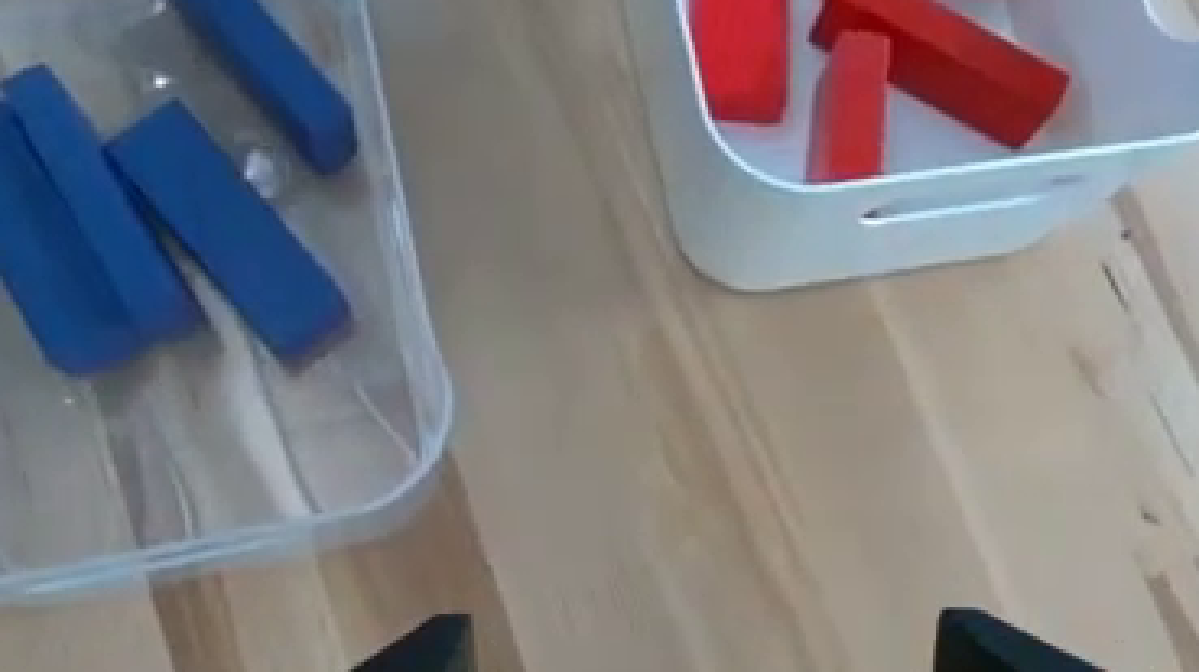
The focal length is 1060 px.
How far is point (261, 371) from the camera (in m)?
0.30
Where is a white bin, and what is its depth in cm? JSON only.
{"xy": [969, 196], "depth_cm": 26.4}
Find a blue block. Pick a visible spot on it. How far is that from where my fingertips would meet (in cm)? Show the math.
Where the fingertips would meet: pixel (722, 654), depth ≈ 10.9 cm
Blue block: pixel (284, 293), depth ≈ 28.5 cm
Forward = object depth - fingertip depth = 28.5 - 10.9 = 17.6 cm
Right of the fingertips ≈ -10.1 cm
Down from the fingertips ≈ -6.7 cm
Straight-line distance = √(forward² + right² + down²) = √(17.6² + (-10.1)² + (-6.7)²) = 21.4 cm
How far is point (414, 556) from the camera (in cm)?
29.1
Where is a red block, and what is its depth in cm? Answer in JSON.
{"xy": [992, 82], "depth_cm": 31.0}
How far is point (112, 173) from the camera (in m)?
0.28
